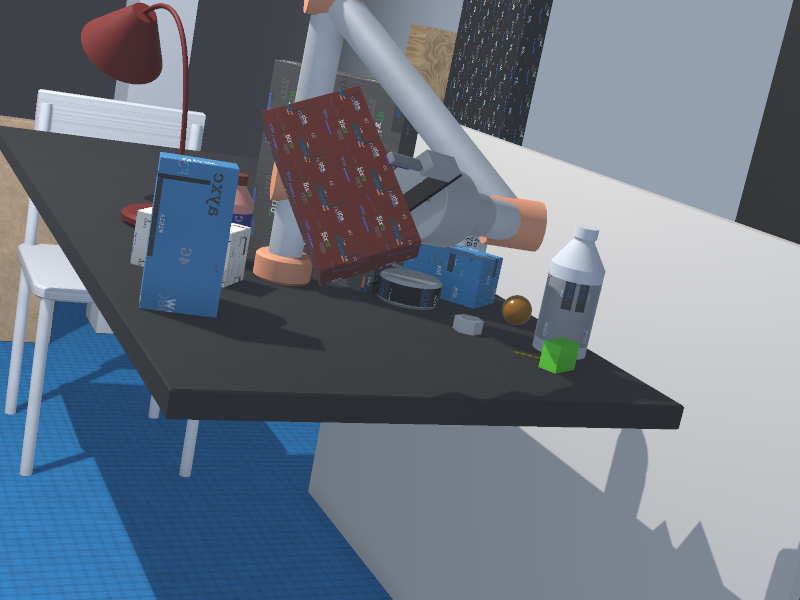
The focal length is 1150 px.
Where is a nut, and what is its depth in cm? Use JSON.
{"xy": [468, 324], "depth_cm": 143.4}
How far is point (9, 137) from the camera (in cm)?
221.6
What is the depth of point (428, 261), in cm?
159.9
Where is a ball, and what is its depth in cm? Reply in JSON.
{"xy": [517, 310], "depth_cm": 151.0}
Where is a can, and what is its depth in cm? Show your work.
Position in the image: (409, 289)
Opposite edges: (378, 282), (439, 295)
Span in the image = √((439 − 378)² + (295 − 282)²) = 62 px
Physical span ≈ 8.3 cm
Distance from the camera = focal length × physical span / span in the image = 1150 × 8.3 / 62 = 154.0 cm
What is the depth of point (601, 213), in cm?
188.2
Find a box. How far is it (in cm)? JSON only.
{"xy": [460, 273], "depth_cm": 157.7}
